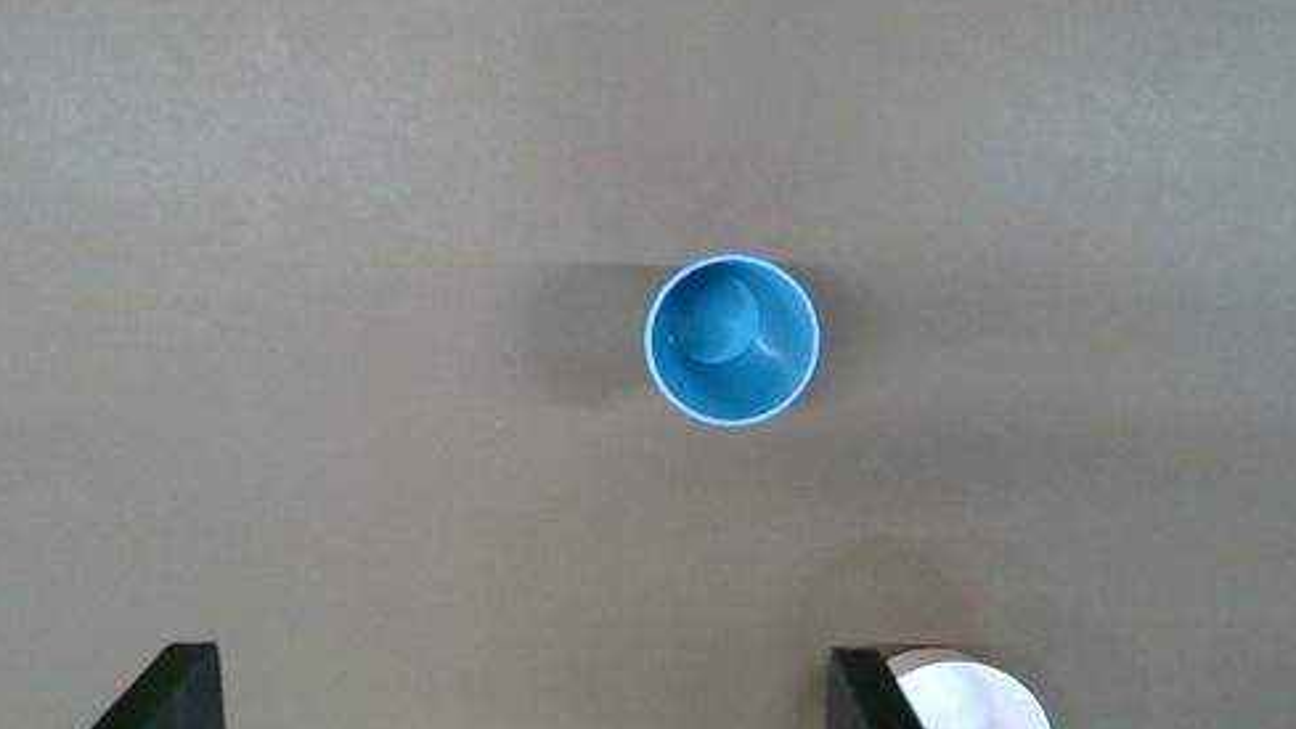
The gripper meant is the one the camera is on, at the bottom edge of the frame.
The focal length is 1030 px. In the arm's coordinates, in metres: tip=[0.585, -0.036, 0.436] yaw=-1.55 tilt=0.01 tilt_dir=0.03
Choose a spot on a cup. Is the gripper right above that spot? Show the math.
Cup: at (730, 324)
Where the gripper would land: (572, 368)
Gap right in the picture ≈ 0.093 m
Gap up in the picture ≈ 0.024 m
Picture right, in the arm's axes = (cos(yaw), sin(yaw)) = (cos(-1.55), sin(-1.55)) = (0.021, -1.000)
Picture up, in the arm's axes = (-sin(yaw), cos(yaw)) = (1.000, 0.021)
Move = gap right × picture right + gap up × picture up = 0.093 × (0.021, -1.000) + 0.024 × (1.000, 0.021) = (0.026, -0.092) m
Goal = tip + move = (0.585, -0.036) + (0.026, -0.092) = (0.611, -0.128) m
Distance to move = √(0.026² + (-0.092)²) = 0.096 m
Lined up (within 0.02 m)? 0.096 ≥ 0.02, so no
